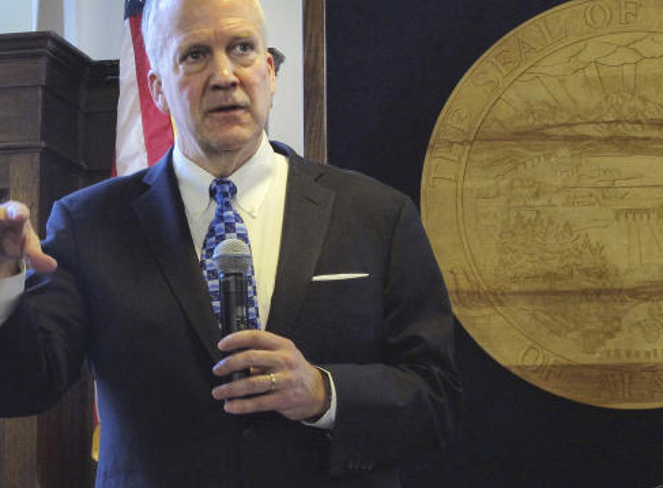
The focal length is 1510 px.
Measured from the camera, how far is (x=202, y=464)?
2006 millimetres

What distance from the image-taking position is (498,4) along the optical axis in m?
4.25

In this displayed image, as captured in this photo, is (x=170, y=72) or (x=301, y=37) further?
(x=301, y=37)

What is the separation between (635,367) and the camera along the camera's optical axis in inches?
160

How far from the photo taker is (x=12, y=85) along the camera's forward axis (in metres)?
4.07

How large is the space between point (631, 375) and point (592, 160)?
0.59 meters

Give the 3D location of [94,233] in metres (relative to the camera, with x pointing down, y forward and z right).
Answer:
(-0.01, 2.20, -0.35)

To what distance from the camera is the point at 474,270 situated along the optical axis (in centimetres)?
415

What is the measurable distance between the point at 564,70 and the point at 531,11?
198 millimetres

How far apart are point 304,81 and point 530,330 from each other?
95 cm

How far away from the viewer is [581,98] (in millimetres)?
4163

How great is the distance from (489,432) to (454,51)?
1.06 m

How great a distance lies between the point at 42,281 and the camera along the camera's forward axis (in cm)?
213

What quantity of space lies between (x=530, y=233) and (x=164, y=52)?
2039 millimetres

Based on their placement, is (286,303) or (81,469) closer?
(286,303)

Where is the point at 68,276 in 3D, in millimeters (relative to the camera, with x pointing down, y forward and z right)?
(46, 2159, -379)

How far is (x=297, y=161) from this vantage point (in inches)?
88.8

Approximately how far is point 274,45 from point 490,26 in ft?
2.05

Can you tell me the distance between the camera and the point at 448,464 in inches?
162

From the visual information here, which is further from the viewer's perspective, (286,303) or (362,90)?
(362,90)

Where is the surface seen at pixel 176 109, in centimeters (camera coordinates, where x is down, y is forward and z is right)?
(-20, 225, -23)
